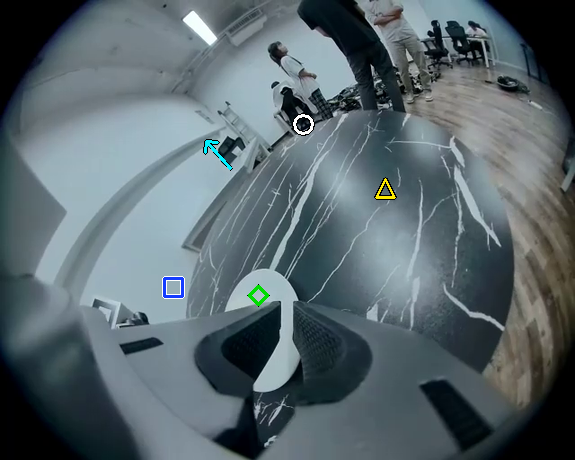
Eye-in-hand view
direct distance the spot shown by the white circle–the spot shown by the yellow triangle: 3275 mm.
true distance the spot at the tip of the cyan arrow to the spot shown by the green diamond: 3209 mm.
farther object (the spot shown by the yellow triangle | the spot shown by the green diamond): The spot shown by the green diamond.
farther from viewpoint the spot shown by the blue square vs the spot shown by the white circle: The spot shown by the white circle.
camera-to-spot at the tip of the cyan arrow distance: 2183 mm.
